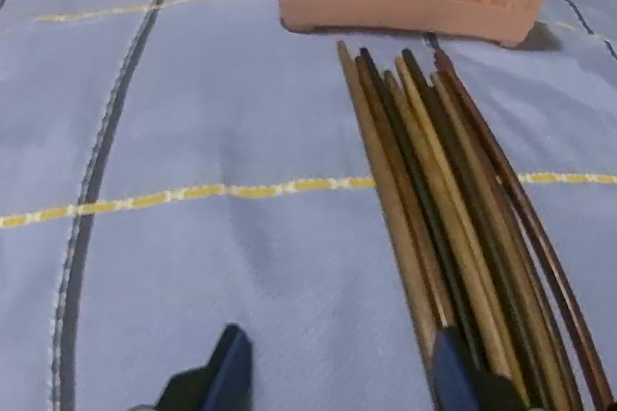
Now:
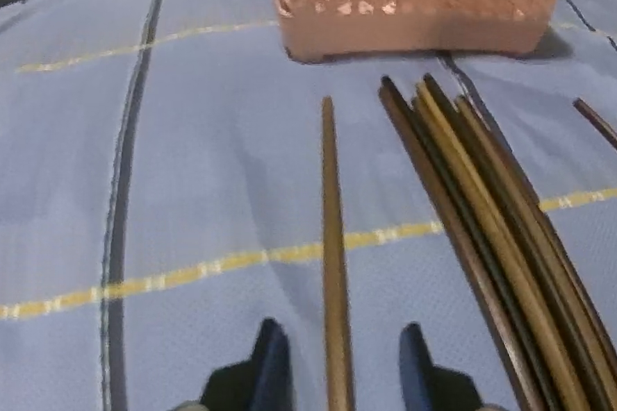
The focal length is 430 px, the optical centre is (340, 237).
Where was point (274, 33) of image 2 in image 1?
[274, 4]
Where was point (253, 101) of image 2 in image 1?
[241, 61]
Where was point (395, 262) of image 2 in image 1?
[343, 209]
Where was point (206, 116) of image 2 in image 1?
[196, 70]
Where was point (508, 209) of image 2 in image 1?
[463, 175]
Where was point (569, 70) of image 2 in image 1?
[555, 64]
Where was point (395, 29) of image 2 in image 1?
[383, 8]
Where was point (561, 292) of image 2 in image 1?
[504, 258]
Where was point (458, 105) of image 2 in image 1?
[433, 80]
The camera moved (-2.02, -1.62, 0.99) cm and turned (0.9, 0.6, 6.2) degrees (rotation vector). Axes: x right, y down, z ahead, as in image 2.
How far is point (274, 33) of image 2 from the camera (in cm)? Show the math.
In image 1: (274, 4)
Lens distortion: too large to triangulate
Estimated depth ≈ 21.9 cm
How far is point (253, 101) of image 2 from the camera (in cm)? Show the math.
In image 1: (241, 61)
Lens distortion: too large to triangulate
Estimated depth ≈ 18.5 cm
